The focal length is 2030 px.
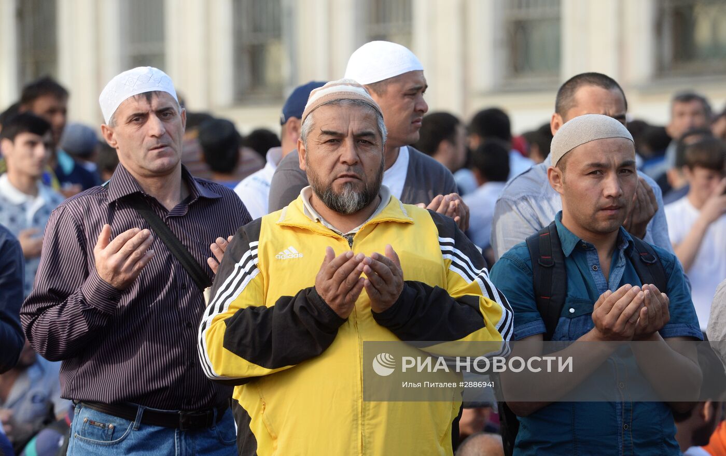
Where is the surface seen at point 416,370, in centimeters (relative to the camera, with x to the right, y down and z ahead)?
(17, 45, 641)

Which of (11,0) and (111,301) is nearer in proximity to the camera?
(111,301)

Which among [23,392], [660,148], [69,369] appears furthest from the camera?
[660,148]

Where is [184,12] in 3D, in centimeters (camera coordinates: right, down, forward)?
(-322, -389, 3662)

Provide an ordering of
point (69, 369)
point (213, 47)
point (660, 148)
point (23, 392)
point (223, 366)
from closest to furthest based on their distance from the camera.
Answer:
point (223, 366)
point (69, 369)
point (23, 392)
point (660, 148)
point (213, 47)

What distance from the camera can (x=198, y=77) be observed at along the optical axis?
3641 cm

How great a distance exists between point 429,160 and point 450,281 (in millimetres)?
2712

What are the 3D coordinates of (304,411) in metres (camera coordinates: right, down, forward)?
(-0.18, 0.57, 6.25)

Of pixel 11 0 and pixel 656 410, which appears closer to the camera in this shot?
pixel 656 410

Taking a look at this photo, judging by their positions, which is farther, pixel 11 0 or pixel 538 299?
pixel 11 0

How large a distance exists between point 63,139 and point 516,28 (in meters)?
15.0

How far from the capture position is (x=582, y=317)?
7070 millimetres

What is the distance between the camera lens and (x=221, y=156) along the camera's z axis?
43.0ft

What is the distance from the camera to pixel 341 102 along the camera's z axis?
6.78m

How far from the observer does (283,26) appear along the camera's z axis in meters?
35.9

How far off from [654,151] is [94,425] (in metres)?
12.0

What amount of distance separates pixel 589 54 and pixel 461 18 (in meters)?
2.89

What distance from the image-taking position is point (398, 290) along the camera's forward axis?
6.11 metres

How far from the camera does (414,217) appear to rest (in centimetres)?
682

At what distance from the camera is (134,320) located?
7328 mm

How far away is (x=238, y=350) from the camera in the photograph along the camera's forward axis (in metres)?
6.21

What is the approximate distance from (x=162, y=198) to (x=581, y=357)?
186 centimetres

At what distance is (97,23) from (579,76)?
3009 cm
